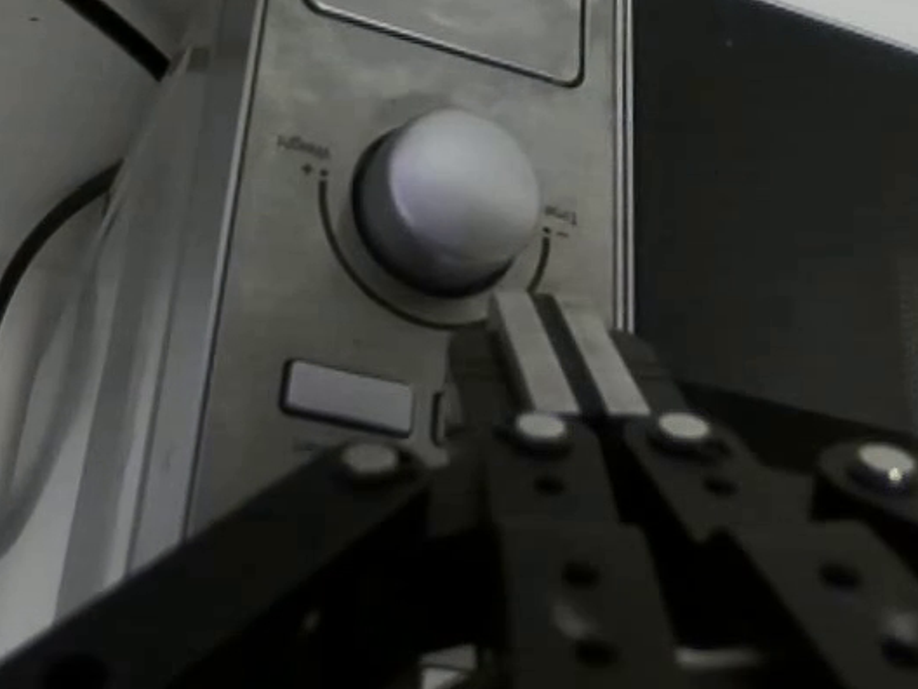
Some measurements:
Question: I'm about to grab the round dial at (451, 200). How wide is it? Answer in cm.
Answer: 3.3 centimeters.

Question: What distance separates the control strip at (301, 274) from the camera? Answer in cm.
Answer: 20.1 centimeters.

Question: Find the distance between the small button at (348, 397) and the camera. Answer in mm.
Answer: 194 millimeters.

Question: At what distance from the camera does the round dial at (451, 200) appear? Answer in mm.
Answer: 203 millimeters.

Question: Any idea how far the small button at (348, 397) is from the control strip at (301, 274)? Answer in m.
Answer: 0.022 meters.

